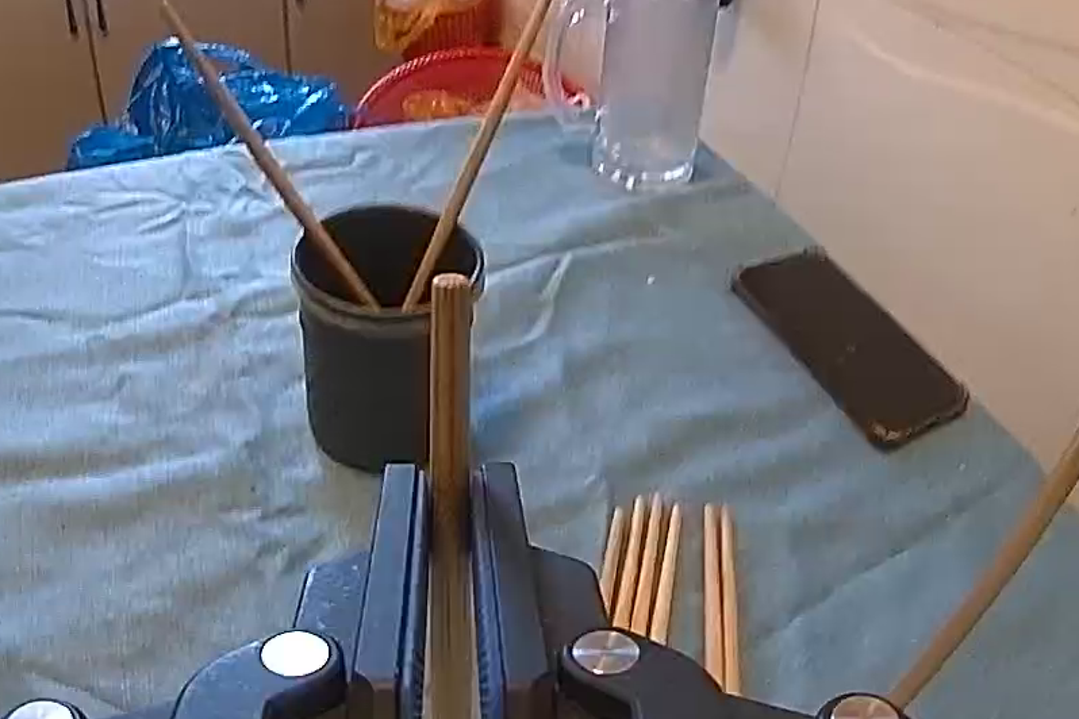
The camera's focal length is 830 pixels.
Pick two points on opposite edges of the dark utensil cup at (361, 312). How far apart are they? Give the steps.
Real span ≈ 11.9 cm
Edge pixels: (357, 467), (364, 207)
Span in the image = √((364 - 357)² + (467 - 207)²) = 260 px
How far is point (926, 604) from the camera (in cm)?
30.9
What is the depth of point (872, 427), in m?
0.396
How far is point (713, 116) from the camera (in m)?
0.859
